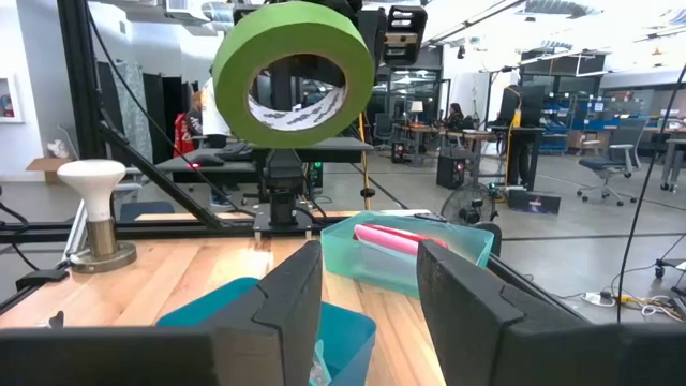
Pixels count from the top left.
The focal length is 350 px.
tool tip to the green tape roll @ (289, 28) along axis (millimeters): 150
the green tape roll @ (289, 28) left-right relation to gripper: left
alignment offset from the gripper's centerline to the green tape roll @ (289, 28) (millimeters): 43 to the left, then 78 up
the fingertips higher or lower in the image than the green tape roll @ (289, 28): lower
